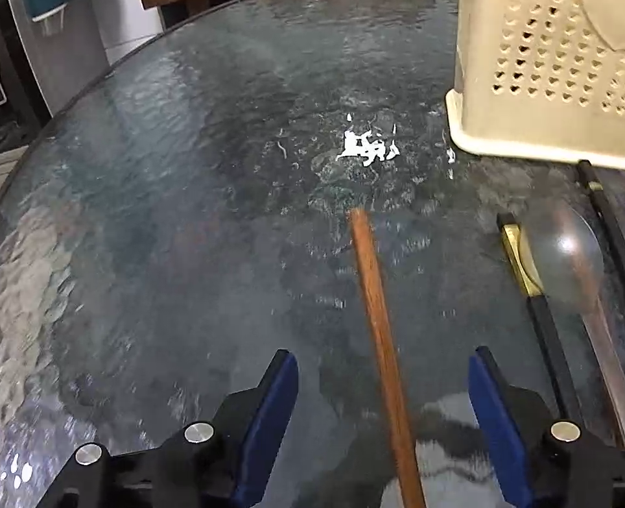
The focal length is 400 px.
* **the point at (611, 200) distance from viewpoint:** 0.154 m.
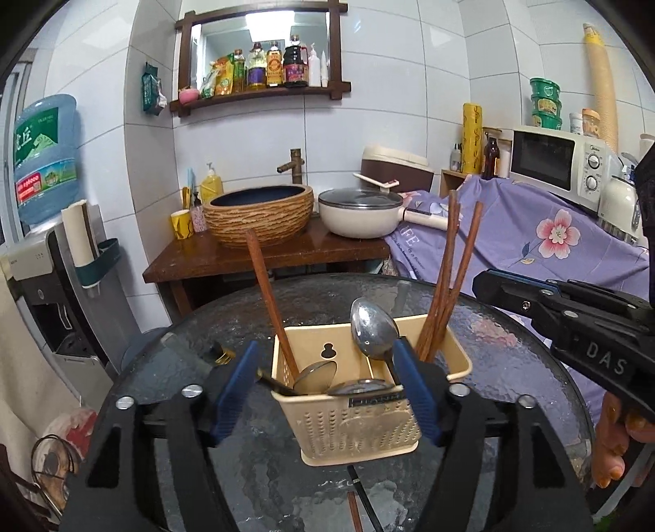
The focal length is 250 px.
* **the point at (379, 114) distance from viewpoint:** 0.953 m.
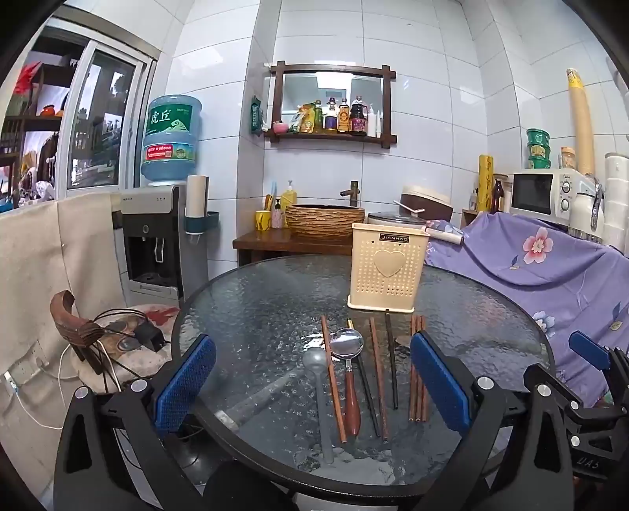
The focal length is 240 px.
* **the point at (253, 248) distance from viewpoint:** 1.025 m.
